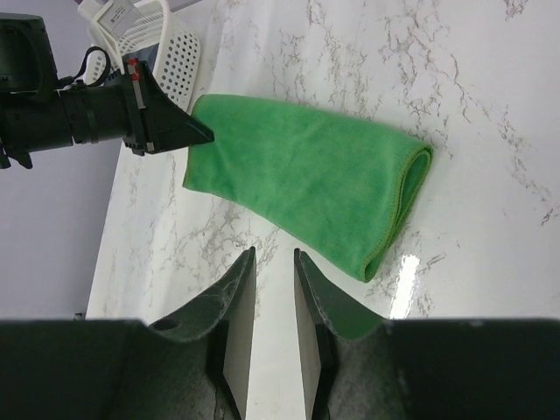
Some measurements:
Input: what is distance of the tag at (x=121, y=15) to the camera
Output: 34.9 cm.
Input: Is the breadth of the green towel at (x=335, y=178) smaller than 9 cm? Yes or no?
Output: No.
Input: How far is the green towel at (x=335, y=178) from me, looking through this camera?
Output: 35.7 cm.
